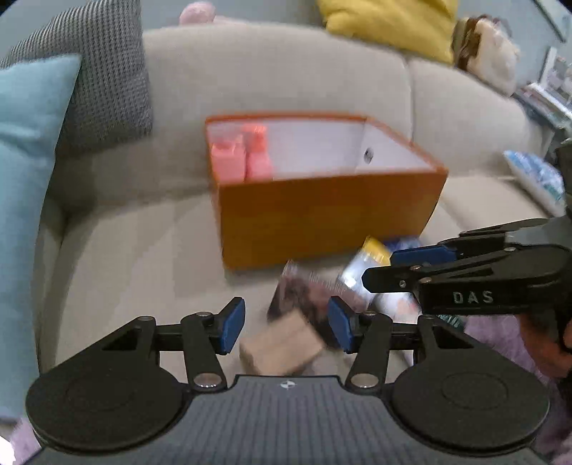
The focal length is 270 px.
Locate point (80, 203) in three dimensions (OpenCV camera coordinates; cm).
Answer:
(-35.6, -6.1, 35.0)

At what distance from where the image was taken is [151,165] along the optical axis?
36.9 cm

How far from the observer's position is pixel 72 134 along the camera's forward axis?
245 millimetres

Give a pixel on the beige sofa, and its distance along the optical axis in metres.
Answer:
(125,257), 0.297 metres

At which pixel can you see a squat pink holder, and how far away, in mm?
(227, 161), 356 mm

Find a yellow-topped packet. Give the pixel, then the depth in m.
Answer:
[373,249], 0.281 m

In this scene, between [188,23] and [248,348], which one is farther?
[188,23]

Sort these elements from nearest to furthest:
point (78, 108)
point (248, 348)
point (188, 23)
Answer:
point (248, 348) → point (78, 108) → point (188, 23)

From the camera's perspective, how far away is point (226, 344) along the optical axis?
0.096 meters

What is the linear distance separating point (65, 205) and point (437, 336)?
516mm

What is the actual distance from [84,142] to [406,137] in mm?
575

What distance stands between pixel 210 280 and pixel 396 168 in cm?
31.6

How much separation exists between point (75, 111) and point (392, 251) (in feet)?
1.499

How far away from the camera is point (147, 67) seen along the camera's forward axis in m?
0.299

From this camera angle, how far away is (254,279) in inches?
11.70

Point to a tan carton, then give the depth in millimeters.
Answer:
(282,343), 191 millimeters

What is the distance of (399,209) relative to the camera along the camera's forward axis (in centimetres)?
30.8

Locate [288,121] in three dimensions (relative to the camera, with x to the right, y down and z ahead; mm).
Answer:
(0, -187, 394)

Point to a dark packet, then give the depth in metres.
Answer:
(300, 297), 0.236 metres

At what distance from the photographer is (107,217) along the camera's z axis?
34.4 centimetres

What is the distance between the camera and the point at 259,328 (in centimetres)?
25.8

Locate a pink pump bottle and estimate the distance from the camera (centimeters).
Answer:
(258, 157), 38.4 centimeters

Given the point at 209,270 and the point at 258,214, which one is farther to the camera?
the point at 209,270
